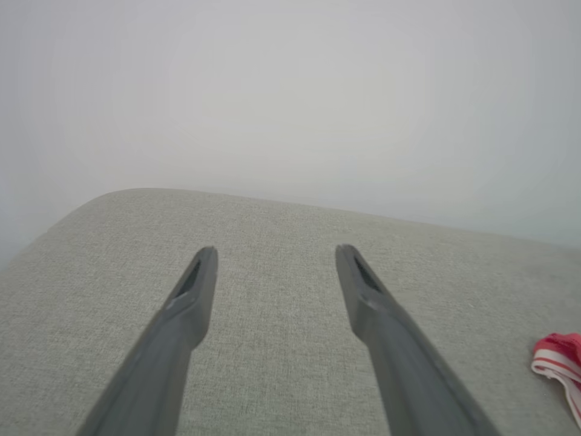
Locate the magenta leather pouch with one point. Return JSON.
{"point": null}
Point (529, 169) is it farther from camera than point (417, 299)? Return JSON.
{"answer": true}
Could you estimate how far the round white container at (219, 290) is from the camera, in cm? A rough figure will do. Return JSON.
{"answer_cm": null}
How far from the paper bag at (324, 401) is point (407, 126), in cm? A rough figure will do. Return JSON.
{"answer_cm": null}
